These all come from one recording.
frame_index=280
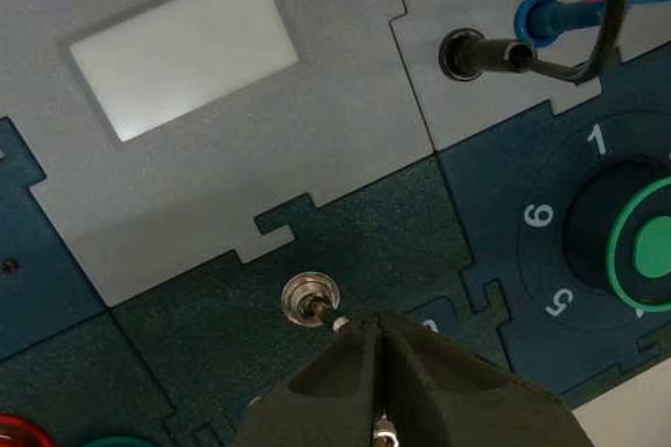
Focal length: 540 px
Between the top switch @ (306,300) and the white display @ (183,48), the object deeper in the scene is the top switch.
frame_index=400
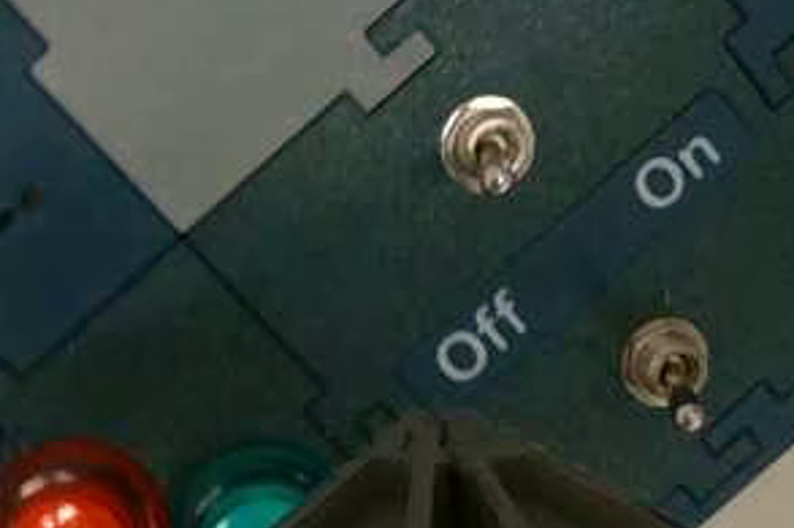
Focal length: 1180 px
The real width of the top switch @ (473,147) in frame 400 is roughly 0.6 in.
